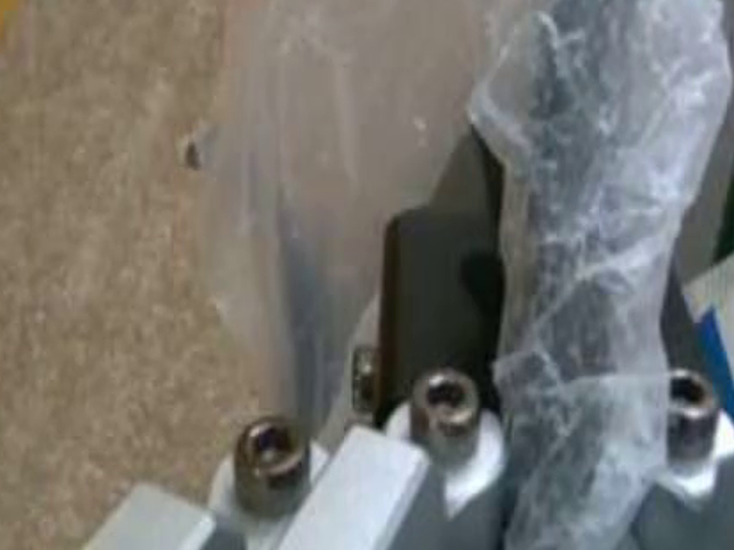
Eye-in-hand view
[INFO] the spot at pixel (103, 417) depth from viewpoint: 41.1 cm.
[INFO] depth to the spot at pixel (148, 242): 44.1 cm.
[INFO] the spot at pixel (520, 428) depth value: 9.5 cm.
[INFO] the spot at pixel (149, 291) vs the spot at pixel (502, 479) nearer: The spot at pixel (502, 479).
